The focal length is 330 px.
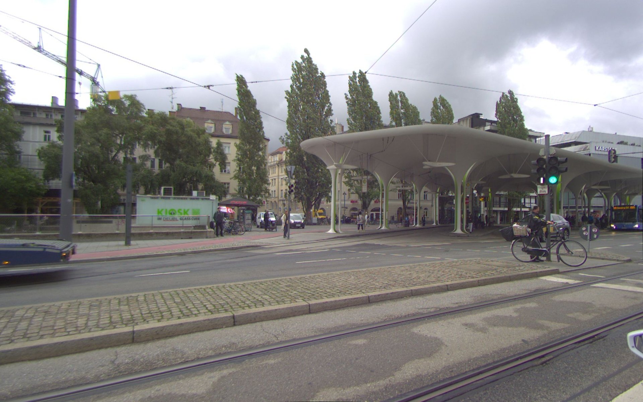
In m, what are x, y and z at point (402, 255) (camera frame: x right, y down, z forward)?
(2.61, 1.67, 11.00)

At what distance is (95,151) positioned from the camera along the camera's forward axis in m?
40.6

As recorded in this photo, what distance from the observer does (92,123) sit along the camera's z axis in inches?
1708

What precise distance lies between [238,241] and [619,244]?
1747 centimetres

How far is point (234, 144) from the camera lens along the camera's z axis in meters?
61.4

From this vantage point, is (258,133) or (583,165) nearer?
(583,165)

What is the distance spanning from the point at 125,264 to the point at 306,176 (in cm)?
4530

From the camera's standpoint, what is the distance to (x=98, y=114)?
1695 inches

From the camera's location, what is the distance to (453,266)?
7806 millimetres

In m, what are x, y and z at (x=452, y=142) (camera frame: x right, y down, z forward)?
(9.60, -4.41, 24.65)

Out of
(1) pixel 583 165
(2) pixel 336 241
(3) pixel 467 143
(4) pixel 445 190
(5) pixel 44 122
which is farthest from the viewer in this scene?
(4) pixel 445 190

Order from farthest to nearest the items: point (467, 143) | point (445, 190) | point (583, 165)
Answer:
point (445, 190) > point (583, 165) > point (467, 143)

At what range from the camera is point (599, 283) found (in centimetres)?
687

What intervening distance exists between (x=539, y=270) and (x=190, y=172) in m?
43.4

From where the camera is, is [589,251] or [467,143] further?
[467,143]

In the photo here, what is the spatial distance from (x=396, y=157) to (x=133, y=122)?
119 ft

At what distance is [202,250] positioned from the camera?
12.5 meters

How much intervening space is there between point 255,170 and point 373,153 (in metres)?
27.6

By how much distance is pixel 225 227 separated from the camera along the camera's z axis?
22.4 metres

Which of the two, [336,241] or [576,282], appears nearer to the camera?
[576,282]

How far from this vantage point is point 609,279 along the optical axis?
7.25m

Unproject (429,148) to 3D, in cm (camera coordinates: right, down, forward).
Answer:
(858, -431, 2680)

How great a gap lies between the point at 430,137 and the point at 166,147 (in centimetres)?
3648
